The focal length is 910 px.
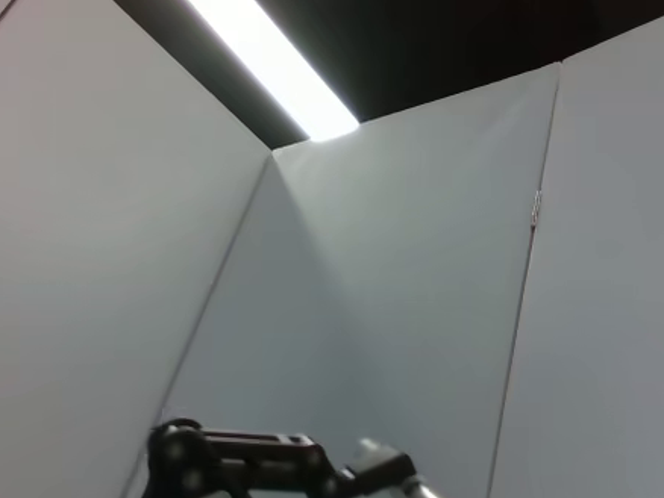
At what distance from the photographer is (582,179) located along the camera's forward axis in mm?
835

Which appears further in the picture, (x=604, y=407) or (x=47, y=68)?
(x=47, y=68)

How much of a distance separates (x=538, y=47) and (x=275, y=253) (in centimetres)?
209.5

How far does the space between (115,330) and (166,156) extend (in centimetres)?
22.4

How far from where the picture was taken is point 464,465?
2.310 ft

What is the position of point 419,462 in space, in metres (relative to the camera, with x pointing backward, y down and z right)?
(-0.731, 0.170, 0.069)

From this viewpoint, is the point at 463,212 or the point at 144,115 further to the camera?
the point at 144,115

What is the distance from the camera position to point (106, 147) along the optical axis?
1004 mm

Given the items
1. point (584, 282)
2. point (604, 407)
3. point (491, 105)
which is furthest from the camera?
point (491, 105)

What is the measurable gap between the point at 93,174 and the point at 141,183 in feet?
0.208

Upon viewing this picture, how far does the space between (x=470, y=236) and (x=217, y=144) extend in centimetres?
39.2

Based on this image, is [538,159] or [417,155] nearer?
[538,159]

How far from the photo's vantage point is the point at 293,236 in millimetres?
1060

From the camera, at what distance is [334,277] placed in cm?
95.9

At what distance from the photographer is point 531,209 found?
33.50 inches

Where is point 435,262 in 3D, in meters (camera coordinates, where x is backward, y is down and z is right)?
(-0.880, 0.013, 0.100)

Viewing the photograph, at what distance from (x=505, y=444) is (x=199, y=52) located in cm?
244.9

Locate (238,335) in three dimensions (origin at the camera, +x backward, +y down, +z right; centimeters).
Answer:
(-98.8, 9.4, -10.1)

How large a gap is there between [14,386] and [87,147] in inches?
10.72

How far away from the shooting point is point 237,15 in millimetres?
2867

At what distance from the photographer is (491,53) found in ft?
9.731

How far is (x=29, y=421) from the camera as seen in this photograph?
85.8 centimetres

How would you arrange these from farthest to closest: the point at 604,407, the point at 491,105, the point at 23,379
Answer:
the point at 491,105 → the point at 23,379 → the point at 604,407
